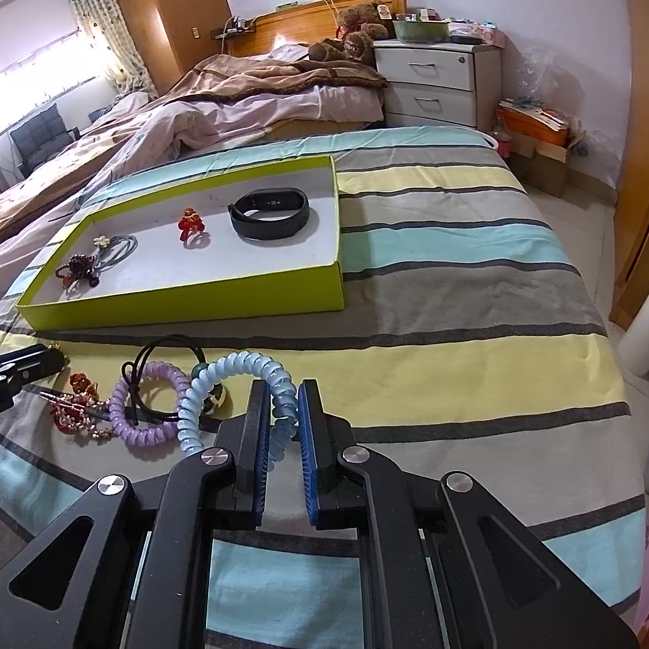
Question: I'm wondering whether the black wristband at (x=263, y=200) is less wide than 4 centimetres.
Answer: no

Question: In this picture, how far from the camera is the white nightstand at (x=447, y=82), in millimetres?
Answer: roughly 846 millimetres

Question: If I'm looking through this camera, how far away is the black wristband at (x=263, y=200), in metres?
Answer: roughly 0.27 metres

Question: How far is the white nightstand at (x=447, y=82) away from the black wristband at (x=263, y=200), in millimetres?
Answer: roughly 1061 millimetres

